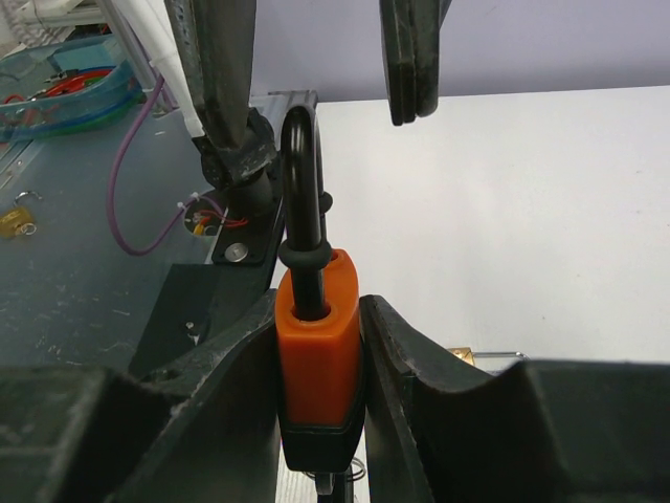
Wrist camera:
**So how far away from us is the spot at column 261, row 313 in this picture? Answer in millimetres.**
114mm

**The spot at column 44, row 48 vs the spot at column 373, row 148: is the first one nearer the camera?**
no

**Between the spot at column 296, row 261 and the spot at column 627, row 370, which is further from where the shot was taken?**
the spot at column 296, row 261

**Compared with the spot at column 277, row 389, is the spot at column 406, row 376 closer to the camera?**
yes

**Work out how far the spot at column 44, row 48 is from the spot at column 406, row 376. Answer in millimetres.**
1161mm

**How far would I have to move to get from the spot at column 373, row 148 to the spot at column 277, row 389 in a straight line? Answer in millimetres.**
559mm

